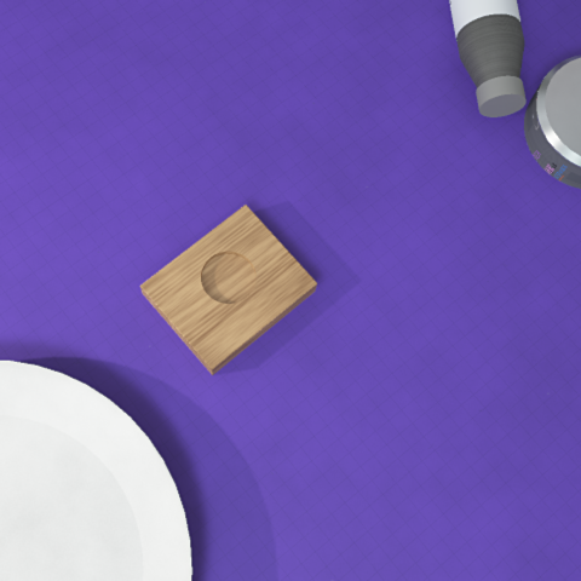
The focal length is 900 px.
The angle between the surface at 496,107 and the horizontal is 90 deg.
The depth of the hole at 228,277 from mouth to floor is 0.2 in.
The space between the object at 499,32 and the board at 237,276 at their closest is 6.2 in.
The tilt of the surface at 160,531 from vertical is 59 deg.
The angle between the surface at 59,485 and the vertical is 90 deg.
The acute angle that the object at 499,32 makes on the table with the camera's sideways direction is 84 deg.
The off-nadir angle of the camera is 18 deg.
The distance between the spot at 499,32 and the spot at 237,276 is 9.0 in.
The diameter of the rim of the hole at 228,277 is 1.3 in.
